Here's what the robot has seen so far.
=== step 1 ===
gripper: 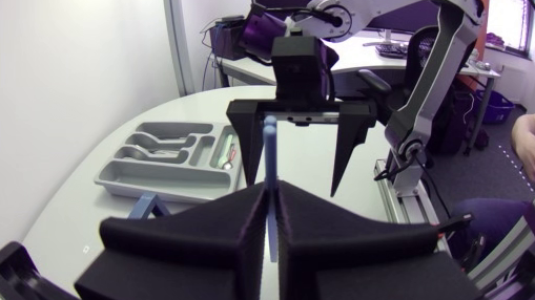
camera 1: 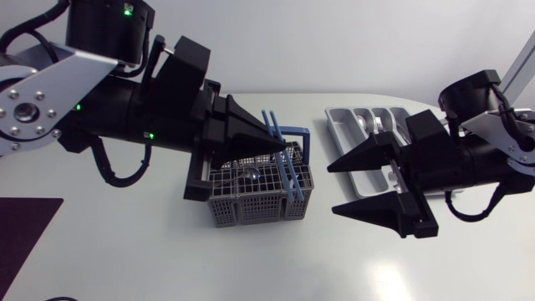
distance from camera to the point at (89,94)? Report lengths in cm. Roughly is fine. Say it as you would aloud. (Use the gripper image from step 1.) Sixty-six centimetres.
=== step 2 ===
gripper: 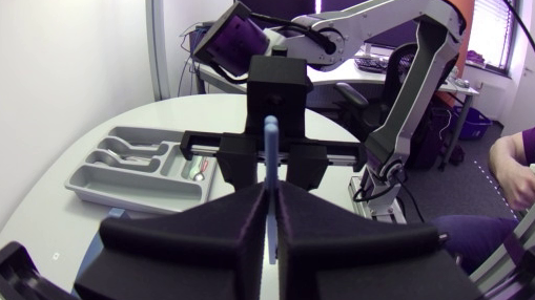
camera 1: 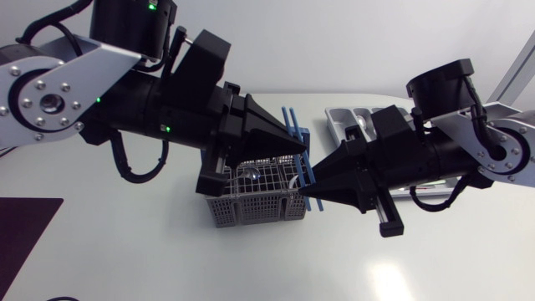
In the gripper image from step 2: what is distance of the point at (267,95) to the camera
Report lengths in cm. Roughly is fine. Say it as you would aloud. Seventeen centimetres.
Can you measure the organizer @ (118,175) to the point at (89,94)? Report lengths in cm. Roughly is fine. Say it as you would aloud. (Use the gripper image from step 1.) Thirty-seven centimetres.
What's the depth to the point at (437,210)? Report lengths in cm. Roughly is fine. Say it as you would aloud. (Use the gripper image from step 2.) One hundred twenty-eight centimetres.
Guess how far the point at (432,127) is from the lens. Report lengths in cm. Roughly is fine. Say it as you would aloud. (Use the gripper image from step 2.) One hundred thirty-three centimetres.
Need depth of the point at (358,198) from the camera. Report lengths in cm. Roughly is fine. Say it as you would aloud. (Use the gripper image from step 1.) Forty-seven centimetres.
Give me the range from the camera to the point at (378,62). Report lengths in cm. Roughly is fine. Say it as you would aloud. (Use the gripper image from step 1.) One hundred nineteen centimetres.
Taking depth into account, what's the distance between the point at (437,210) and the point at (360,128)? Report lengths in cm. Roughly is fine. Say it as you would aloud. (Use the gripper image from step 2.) Eighty-eight centimetres.
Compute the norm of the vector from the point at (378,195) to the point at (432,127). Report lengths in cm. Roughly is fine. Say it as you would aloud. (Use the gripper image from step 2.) One hundred thirty-three centimetres.
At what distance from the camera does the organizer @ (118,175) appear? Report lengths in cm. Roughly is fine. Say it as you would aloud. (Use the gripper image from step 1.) Fifty-five centimetres.
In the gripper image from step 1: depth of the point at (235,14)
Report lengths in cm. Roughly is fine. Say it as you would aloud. One hundred eighty-five centimetres.
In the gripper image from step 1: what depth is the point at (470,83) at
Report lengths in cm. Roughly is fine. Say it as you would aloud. One hundred twenty-eight centimetres.
